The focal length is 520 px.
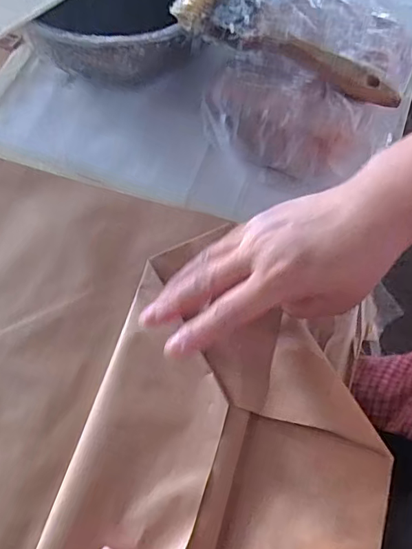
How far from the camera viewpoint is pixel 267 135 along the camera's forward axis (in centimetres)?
39.3

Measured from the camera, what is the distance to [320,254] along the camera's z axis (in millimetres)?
293

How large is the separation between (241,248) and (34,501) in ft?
0.64

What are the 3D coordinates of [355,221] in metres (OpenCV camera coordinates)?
(0.083, -0.029, 0.294)

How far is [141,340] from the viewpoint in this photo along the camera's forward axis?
1.100ft

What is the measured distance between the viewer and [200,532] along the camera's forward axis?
28.8cm

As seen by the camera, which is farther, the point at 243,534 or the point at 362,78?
the point at 362,78

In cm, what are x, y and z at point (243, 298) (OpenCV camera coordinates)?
(2.1, 1.4, 29.5)

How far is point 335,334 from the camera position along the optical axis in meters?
0.36

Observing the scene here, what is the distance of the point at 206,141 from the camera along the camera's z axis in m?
0.43

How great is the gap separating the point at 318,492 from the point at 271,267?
0.13 meters

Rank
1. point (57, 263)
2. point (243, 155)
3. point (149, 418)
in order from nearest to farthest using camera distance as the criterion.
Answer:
point (149, 418), point (57, 263), point (243, 155)

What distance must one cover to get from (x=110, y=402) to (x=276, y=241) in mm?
144

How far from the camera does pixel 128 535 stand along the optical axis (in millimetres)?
287

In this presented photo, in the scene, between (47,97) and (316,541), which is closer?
(316,541)

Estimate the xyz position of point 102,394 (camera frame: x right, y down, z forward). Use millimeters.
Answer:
(-67, 77, 325)

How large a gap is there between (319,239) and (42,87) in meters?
0.31

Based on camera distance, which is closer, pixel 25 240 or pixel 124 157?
pixel 25 240

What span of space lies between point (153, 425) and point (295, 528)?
10.0 cm

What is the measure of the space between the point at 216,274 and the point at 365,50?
0.23 m

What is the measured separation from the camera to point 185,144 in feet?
1.42

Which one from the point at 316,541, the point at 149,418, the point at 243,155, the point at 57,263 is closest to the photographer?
the point at 316,541

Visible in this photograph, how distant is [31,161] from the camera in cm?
42.6
